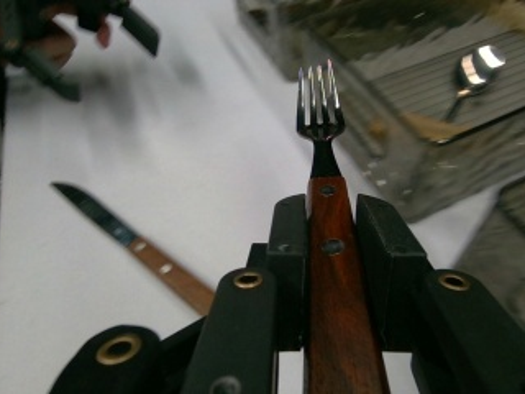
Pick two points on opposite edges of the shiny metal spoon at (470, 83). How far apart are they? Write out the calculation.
Real size ≈ 2.7 cm
Edges: (456, 71), (480, 92)
Apparent size = √((480 - 456)² + (92 - 71)²) = 32 px
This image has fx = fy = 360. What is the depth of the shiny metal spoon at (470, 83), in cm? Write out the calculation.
Distance from the camera = focal length × real size / apparent size = 360 × 2.7 / 32 = 30.4 cm
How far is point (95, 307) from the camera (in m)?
0.220
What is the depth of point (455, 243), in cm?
22.7
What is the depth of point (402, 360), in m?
0.189
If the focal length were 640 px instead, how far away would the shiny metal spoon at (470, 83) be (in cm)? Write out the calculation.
Distance from the camera = focal length × real size / apparent size = 640 × 2.7 / 32 = 54.0 cm
